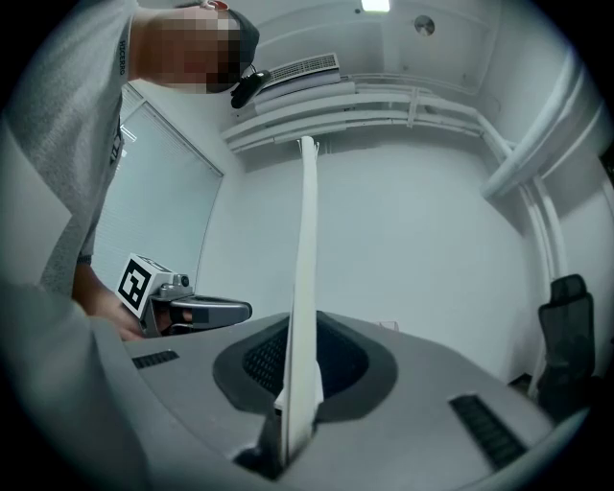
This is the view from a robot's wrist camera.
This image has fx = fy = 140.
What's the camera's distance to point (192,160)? Somewhere near 96.0 centimetres.
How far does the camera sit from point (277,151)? Close to 154.3 centimetres.
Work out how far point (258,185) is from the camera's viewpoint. 144.9 centimetres or so.
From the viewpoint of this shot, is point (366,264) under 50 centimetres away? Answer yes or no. no
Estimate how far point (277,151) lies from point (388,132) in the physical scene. 123.5 centimetres
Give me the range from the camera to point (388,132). The camera is 115.2 centimetres from point (388,132).
